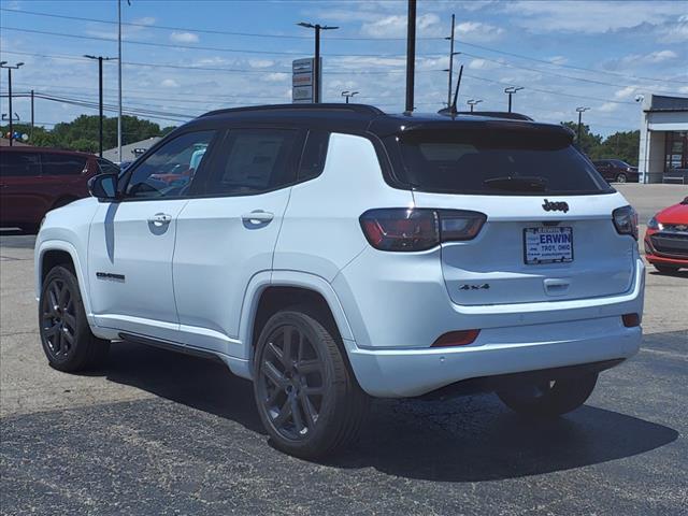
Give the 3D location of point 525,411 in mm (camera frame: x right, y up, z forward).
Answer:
(1136, -961, 5598)

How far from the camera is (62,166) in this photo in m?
19.1

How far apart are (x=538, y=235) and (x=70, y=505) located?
256 cm

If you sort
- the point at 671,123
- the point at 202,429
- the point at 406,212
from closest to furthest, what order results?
the point at 406,212, the point at 202,429, the point at 671,123

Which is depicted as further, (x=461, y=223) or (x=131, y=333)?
(x=131, y=333)

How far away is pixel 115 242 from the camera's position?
19.3 feet

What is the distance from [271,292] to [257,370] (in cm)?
44

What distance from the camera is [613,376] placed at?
6.67 m

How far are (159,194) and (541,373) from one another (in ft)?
8.84

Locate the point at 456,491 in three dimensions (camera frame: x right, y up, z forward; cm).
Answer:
(54, -111, 425)

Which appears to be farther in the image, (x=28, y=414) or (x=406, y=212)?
(x=28, y=414)

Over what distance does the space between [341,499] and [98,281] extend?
2.72 metres

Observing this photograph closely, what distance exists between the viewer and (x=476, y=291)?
13.8 feet

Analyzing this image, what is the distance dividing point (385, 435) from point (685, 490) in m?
1.65

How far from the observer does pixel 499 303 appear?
14.0 ft

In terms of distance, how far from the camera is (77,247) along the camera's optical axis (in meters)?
6.28

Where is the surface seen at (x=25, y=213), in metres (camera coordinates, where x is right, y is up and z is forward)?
(-6.64, 0.93, 18.59)

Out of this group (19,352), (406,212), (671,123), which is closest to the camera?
(406,212)

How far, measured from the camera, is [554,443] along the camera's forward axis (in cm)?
504

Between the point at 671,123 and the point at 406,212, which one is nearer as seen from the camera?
the point at 406,212

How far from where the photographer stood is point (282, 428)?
15.7 feet

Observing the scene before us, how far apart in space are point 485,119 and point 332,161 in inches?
33.4

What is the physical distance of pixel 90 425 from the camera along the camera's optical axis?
5312 mm
